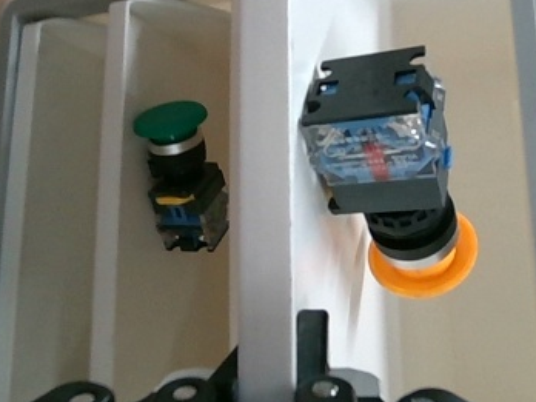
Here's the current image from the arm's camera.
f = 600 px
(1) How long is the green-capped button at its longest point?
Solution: Maybe 3.8 cm.
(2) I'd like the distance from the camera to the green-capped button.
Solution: Roughly 31.2 cm from the viewpoint.
